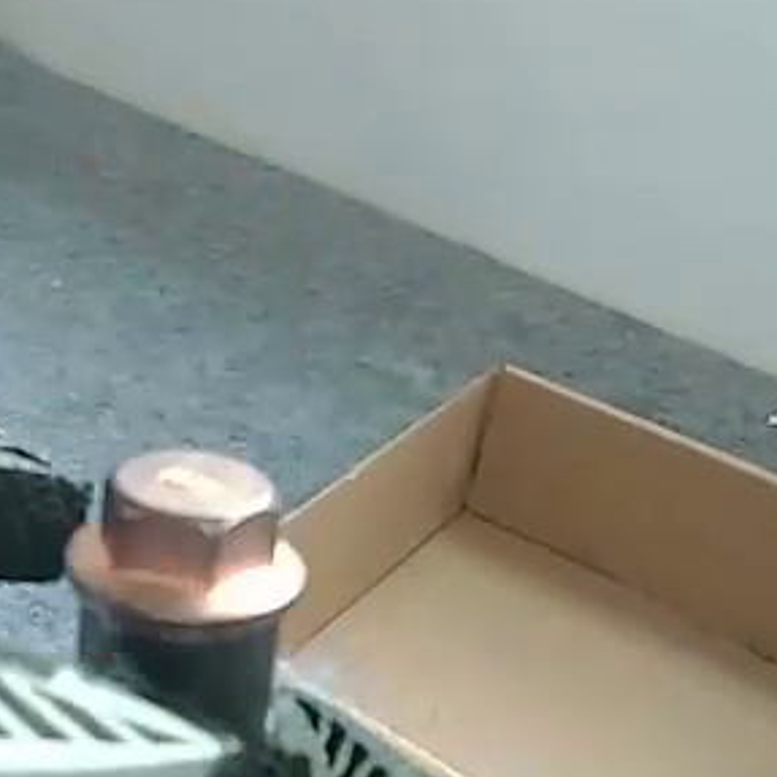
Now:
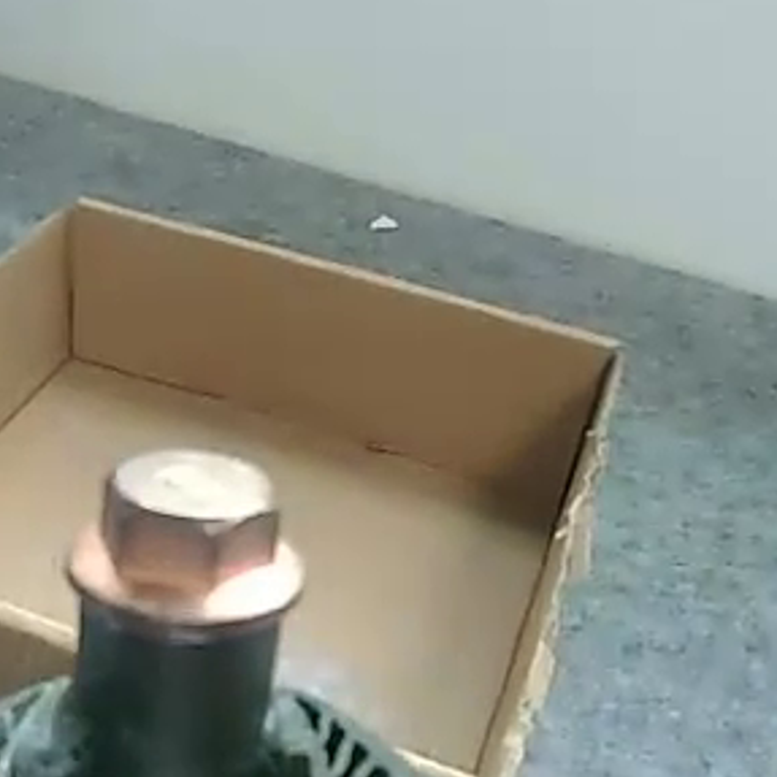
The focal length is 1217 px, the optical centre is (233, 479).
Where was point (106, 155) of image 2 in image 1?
[503, 313]
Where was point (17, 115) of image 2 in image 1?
[420, 263]
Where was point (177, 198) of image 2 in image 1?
[569, 364]
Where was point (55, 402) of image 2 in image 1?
[446, 549]
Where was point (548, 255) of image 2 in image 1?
out of view
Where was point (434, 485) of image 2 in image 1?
out of view
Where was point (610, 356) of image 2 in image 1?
out of view
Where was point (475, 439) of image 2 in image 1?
out of view
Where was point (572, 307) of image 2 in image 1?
out of view
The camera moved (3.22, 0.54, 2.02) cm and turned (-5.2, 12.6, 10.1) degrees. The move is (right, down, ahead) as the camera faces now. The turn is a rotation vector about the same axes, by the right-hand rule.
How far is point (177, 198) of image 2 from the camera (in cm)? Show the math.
Same point in image 1: (569, 364)
Lens distortion: small
Without the rotation = (569, 364) rotated by (5.2, -12.6, -10.1) degrees = (263, 224)
Parallax in x = 263 - 177 = 86 px
Pixels from centre = 263 - 233 = 30 px
Depth = (focal length * move right - pixels from centre * move ahead) / parallax = (1217 * 3.22 - 30 * 2.02) / 86 = (3918.74 - 60.6) / 86 = 3858.14 / 86 = 44.9 cm
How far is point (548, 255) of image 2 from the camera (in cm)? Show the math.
Same point in image 1: out of view, so can't triangulate
Depth by eye ≈ 44.4 cm
